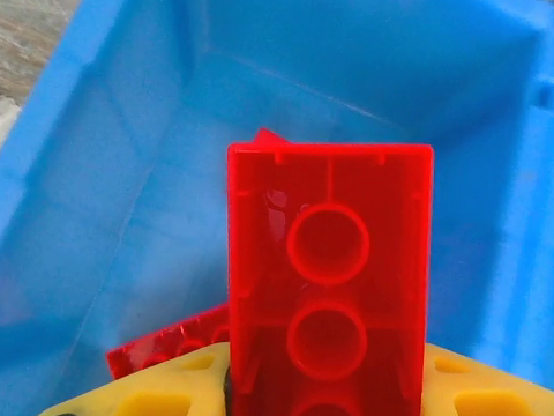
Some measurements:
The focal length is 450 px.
* **depth of point (x=401, y=127):** 9.8 inches
* **depth of point (x=223, y=31):** 8.7 inches
* **depth of point (x=191, y=385):** 2.9 inches
* **depth of point (x=484, y=172):** 6.4 inches
* **depth of point (x=485, y=19):** 6.2 inches
